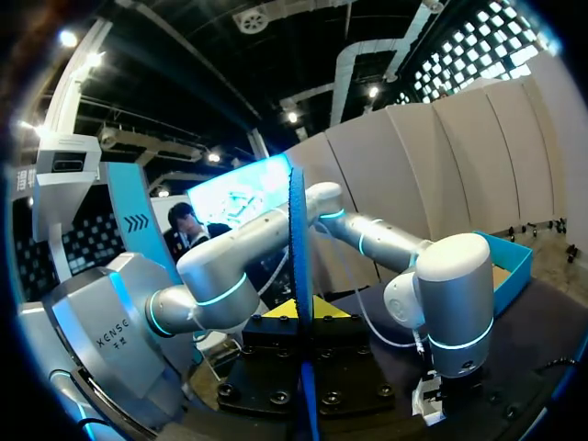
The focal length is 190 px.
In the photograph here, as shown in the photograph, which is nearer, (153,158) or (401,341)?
(401,341)

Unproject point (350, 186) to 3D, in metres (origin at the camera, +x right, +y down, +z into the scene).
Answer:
(0.431, -0.398, 1.867)

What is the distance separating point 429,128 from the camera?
5.288 ft

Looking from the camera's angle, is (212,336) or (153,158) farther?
(153,158)

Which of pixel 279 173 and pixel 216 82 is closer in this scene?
pixel 279 173

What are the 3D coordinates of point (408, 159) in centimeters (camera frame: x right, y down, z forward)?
(97.6, -64.3, 160.8)

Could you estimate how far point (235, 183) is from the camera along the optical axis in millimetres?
1705

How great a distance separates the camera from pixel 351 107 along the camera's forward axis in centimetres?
511.7

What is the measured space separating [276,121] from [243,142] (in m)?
1.262

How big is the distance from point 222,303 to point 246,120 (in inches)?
232.70

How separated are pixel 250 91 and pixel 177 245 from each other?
4215mm

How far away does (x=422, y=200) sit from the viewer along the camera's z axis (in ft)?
5.453

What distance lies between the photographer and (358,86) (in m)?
4.687

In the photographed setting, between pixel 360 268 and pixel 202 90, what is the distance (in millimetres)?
4835

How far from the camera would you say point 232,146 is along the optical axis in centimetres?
556.0

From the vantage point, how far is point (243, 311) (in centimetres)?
32.2

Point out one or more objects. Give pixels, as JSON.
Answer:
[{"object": "insole", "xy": [299, 277]}]

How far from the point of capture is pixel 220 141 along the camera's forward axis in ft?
17.748
